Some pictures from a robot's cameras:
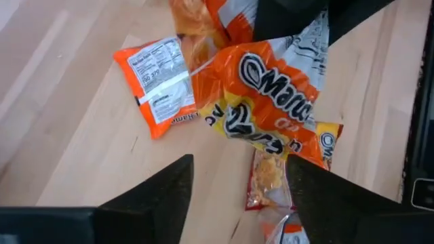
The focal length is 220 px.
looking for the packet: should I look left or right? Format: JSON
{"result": "left"}
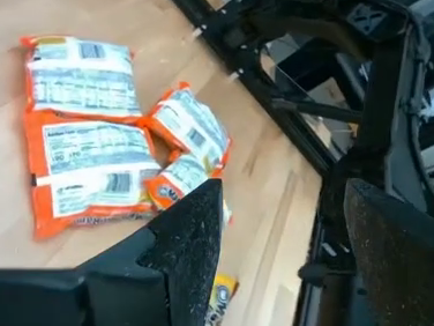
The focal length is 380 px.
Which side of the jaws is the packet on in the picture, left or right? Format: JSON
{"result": "left"}
